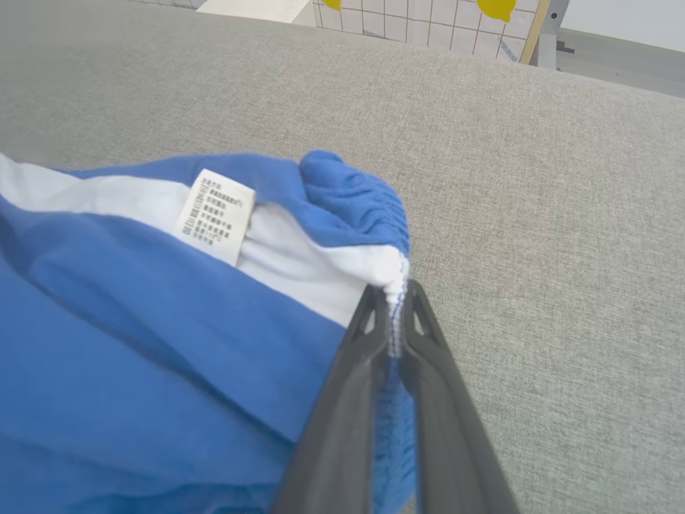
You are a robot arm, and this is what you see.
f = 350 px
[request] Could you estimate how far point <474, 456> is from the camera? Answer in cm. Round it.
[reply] Looks like 5 centimeters.
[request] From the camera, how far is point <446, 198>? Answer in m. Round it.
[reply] 0.19 meters from the camera.
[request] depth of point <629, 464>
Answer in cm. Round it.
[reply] 12 centimeters.
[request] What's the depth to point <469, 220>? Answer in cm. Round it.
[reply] Estimated at 18 centimeters.
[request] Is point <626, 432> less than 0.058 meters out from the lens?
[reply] no
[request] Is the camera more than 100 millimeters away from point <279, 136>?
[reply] yes
